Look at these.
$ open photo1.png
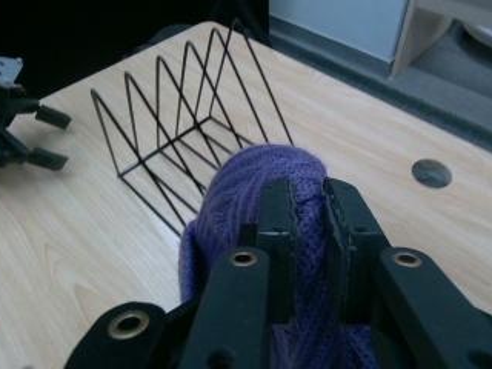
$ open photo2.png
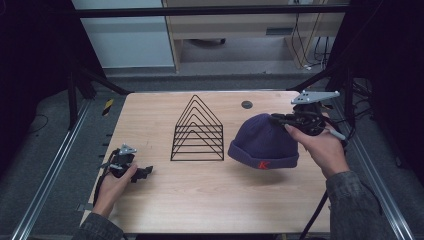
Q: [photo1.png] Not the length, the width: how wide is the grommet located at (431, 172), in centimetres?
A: 4.8 centimeters.
